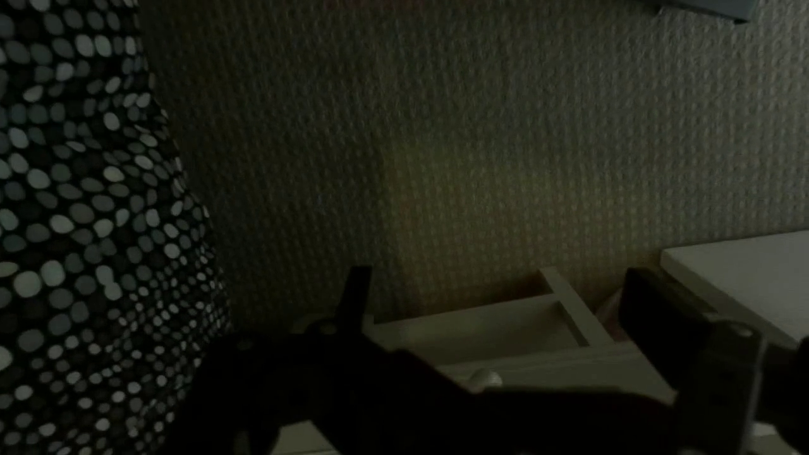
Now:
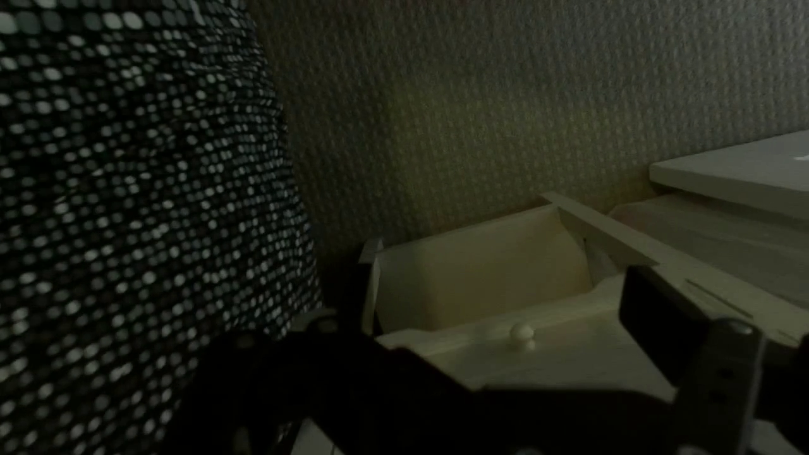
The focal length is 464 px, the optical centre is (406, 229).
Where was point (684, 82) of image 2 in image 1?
[711, 165]
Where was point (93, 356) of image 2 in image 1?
out of view
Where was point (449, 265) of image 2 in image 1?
[435, 351]
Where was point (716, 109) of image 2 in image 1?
[741, 196]
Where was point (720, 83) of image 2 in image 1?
[749, 169]
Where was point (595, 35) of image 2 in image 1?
[620, 107]
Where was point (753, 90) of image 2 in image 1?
[784, 180]
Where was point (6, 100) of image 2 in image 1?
out of view
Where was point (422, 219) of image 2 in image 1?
[411, 284]
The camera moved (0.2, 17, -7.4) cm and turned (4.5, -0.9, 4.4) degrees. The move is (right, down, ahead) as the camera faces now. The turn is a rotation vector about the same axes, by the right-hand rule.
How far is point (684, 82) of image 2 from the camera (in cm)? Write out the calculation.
Same point in image 1: (711, 165)
Lens distortion: small
With the camera's turn undone = (711, 165) rotated by (-4.5, 0.9, -4.4) degrees = (714, 178)
Disparity in y = 178 - 82 = 96 px
Pixels from centre = 178 - 229 = -51 px
Depth = (focal length * move down - pixels from centre * move ahead) / disparity = (464 * 17 - (-51) * (-7.4)) / 96 = (7888 - 377.4) / 96 = 7510.6 / 96 = 78.2 cm
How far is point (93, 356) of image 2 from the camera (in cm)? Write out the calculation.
Same point in image 1: out of view, so can't triangulate
Depth by eye ~ 20.4 cm
